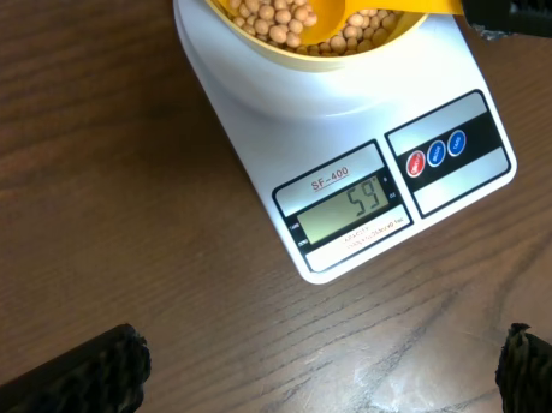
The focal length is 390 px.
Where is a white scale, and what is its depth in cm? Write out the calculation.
Location: (369, 139)
Endpoints: (234, 149), (460, 33)
Span in pixels = sqrt((460 - 234)^2 + (149 - 33)^2) = 254 px
Real span ≈ 15.1 cm
Depth = focal length * real span / span in pixels = 390 * 15.1 / 254 = 23.2 cm
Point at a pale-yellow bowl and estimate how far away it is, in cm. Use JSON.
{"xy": [300, 61], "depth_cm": 18.6}
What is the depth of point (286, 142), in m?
0.217
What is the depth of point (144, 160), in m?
0.229
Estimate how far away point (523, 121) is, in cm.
26.2
